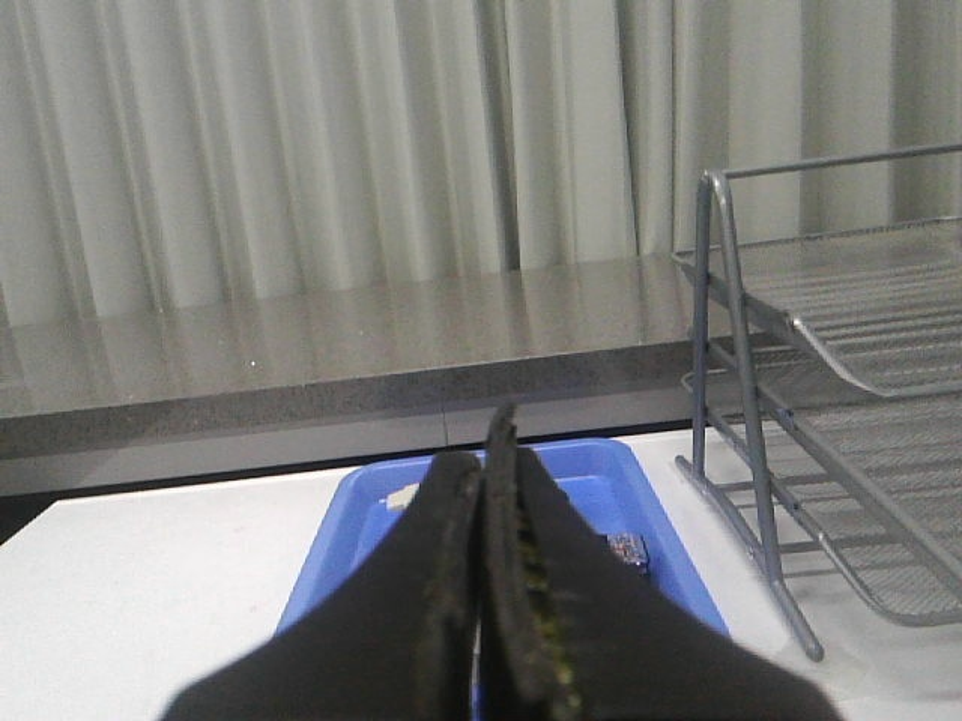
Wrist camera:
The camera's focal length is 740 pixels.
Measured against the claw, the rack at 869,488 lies right.
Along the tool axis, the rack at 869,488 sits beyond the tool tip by 19.4 cm.
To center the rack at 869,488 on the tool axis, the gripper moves 17.9 cm right and 11.5 cm down.
